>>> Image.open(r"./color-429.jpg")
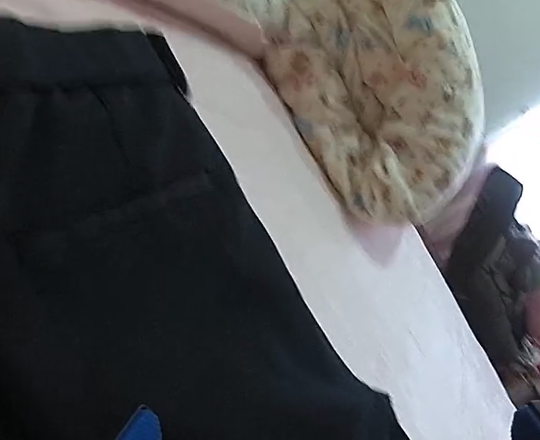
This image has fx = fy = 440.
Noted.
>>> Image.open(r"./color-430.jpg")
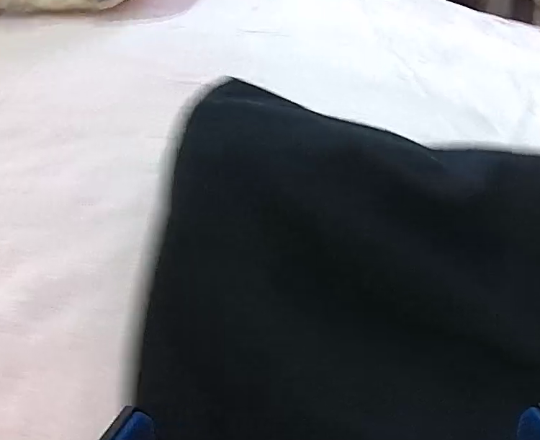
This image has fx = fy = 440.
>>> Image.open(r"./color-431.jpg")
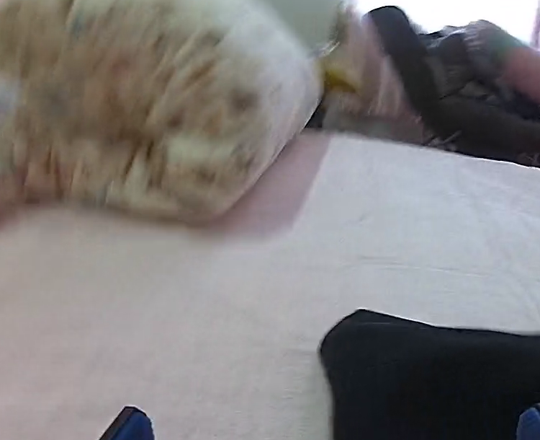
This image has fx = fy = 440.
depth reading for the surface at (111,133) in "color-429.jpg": 191 mm
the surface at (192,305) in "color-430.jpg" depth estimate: 153 mm
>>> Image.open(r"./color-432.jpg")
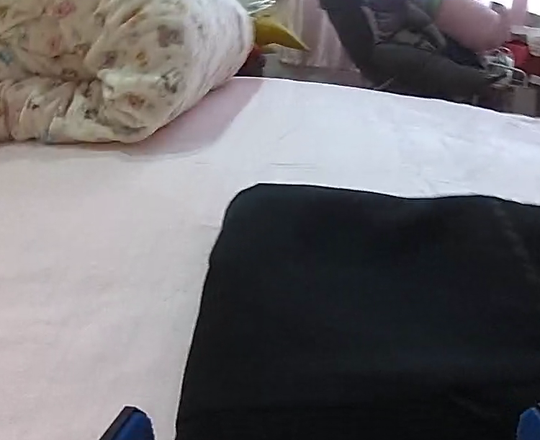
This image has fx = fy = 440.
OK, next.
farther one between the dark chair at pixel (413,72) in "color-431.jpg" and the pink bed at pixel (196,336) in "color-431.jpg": The dark chair
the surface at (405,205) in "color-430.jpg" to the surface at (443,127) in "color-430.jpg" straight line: 258 mm
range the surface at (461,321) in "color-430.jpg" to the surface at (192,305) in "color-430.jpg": 102 mm
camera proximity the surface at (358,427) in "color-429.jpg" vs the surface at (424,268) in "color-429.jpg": The surface at (358,427) in "color-429.jpg"
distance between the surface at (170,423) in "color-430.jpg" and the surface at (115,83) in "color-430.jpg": 325 mm
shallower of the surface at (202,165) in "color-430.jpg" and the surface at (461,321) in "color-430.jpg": The surface at (461,321) in "color-430.jpg"
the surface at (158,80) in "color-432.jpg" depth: 579 mm
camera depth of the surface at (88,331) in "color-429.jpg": 145 mm
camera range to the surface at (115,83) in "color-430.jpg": 372 mm
